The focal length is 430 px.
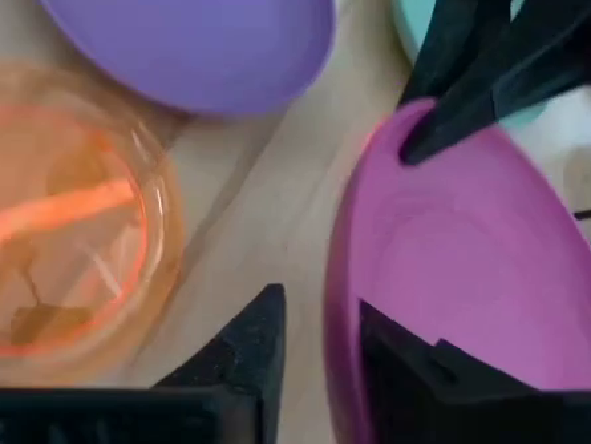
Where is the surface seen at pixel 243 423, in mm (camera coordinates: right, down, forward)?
(-6, 23, 50)

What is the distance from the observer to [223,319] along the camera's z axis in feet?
0.794

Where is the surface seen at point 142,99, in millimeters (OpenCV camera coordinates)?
(-89, -71, 245)

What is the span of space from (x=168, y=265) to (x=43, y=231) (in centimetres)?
6.4

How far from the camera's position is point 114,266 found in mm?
218

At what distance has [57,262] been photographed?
20.5cm

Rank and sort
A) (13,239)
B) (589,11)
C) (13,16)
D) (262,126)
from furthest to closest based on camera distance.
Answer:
(262,126) → (13,16) → (13,239) → (589,11)

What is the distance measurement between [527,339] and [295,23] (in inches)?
9.53

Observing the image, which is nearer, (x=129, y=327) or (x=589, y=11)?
(x=589, y=11)

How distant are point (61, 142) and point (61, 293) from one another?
7.8 centimetres

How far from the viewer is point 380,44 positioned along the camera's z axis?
0.357 m

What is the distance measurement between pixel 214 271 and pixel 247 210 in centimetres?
4.4

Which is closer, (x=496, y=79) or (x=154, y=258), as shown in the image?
(x=496, y=79)

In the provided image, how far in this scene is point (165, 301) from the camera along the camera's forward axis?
0.746 ft

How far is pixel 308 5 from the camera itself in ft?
0.991

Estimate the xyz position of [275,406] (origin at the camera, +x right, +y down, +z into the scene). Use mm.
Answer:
(-4, 35, 82)

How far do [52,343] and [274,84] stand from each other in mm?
195

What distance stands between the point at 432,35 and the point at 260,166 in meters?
0.141

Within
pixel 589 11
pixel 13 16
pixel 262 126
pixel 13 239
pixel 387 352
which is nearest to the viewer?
pixel 387 352

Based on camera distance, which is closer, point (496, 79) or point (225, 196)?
point (496, 79)

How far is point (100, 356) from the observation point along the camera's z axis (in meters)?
0.206

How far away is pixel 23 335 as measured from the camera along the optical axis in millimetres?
191

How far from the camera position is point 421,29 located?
0.371 meters
